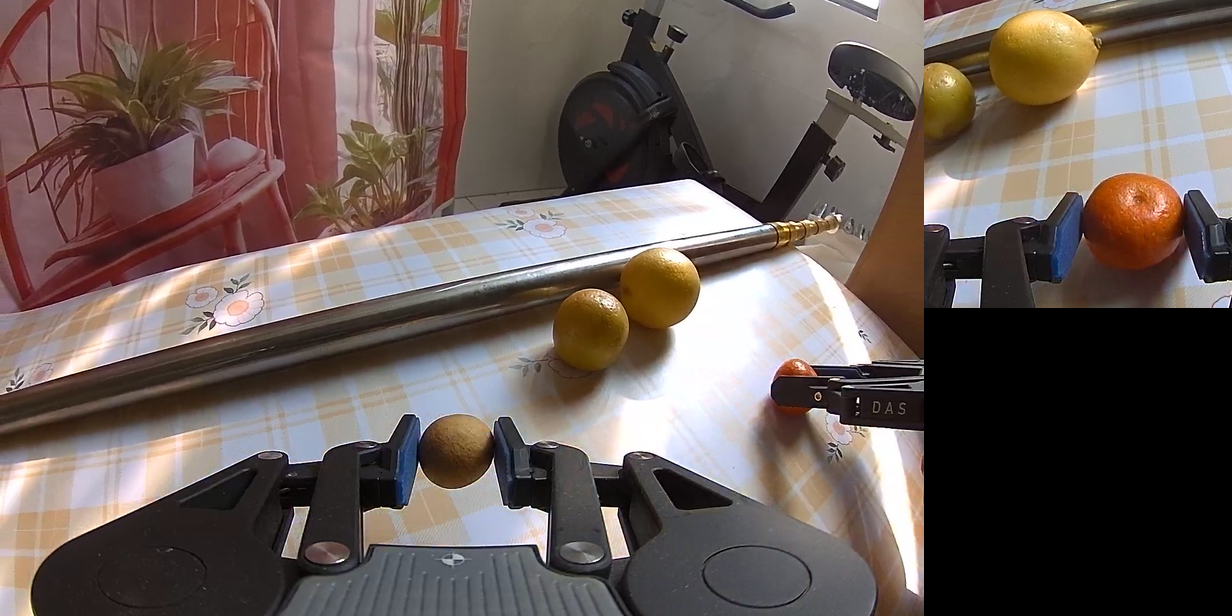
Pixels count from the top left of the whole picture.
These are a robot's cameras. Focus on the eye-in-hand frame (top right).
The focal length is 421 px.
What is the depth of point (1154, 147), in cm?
20.8
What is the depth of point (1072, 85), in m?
0.23
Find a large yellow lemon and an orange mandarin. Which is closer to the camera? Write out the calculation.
Large yellow lemon: at (1041, 56), depth ≈ 22.0 cm
Orange mandarin: at (1134, 225), depth ≈ 13.0 cm
Comparison: 13.0 < 22.0
Closer to the camera: orange mandarin
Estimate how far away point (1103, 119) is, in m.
0.23
